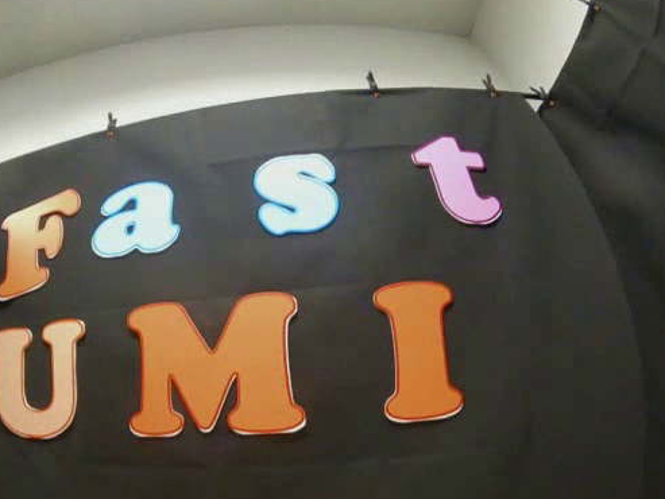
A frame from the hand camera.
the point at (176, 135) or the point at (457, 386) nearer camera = point at (457, 386)
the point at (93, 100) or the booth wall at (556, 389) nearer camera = booth wall at (556, 389)
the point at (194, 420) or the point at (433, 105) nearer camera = point at (194, 420)
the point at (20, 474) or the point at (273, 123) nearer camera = point at (20, 474)
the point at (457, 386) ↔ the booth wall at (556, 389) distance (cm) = 21.9
